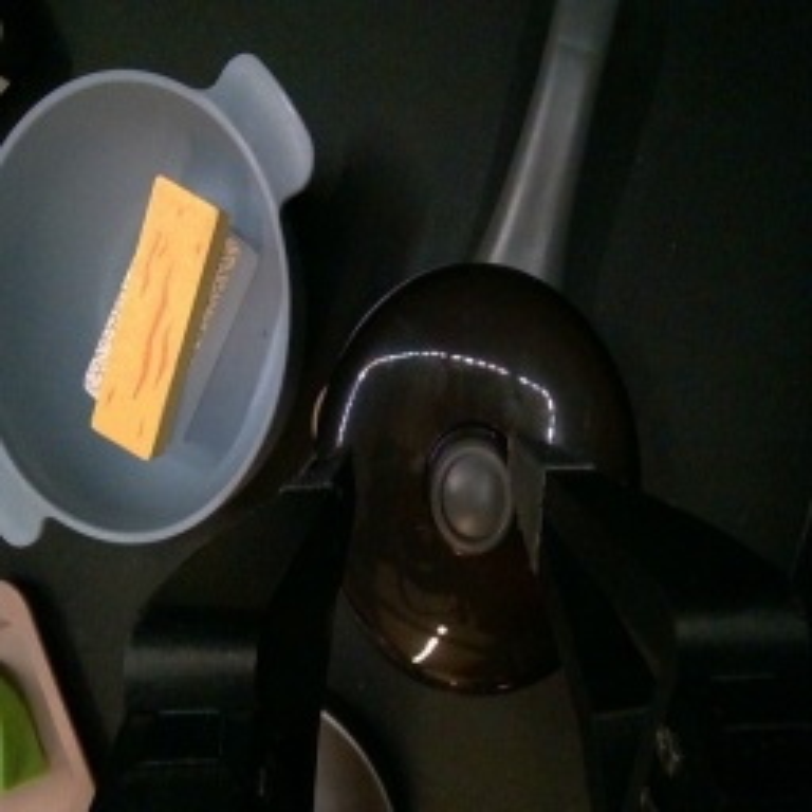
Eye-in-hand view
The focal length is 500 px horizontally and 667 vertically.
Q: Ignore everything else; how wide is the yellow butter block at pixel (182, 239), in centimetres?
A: 2.7
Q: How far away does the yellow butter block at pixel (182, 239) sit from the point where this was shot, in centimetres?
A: 17.6
